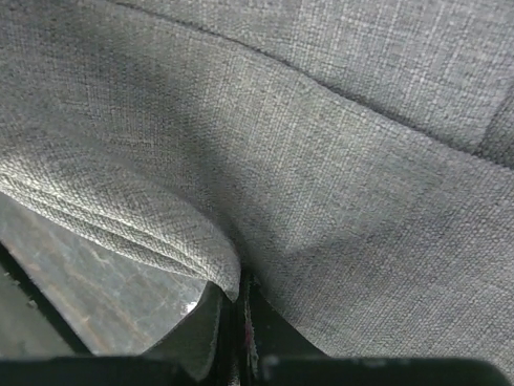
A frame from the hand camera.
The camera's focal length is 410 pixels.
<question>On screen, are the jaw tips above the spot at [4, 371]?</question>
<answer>Yes</answer>
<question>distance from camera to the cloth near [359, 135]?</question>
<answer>10.0cm</answer>
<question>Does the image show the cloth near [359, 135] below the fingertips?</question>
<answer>No</answer>
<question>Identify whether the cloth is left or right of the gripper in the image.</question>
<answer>Right</answer>
